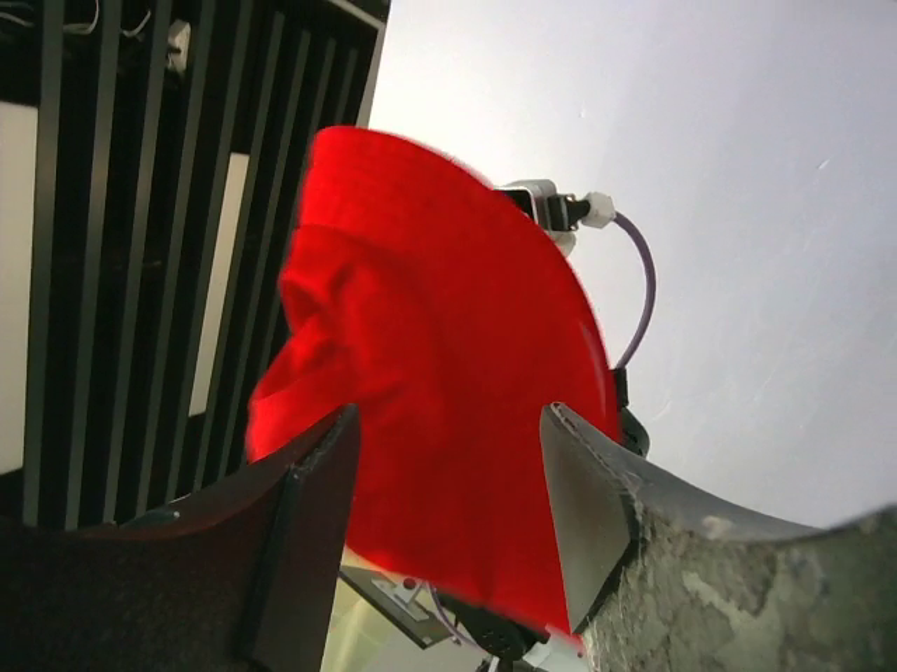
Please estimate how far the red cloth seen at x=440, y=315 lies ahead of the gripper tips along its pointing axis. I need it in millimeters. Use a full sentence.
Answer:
Along where the gripper points, the separation between its tips and the red cloth is 88 mm.
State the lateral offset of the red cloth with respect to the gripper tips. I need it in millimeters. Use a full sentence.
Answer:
To be in line with the red cloth, the fingertips should slide 5 mm left.
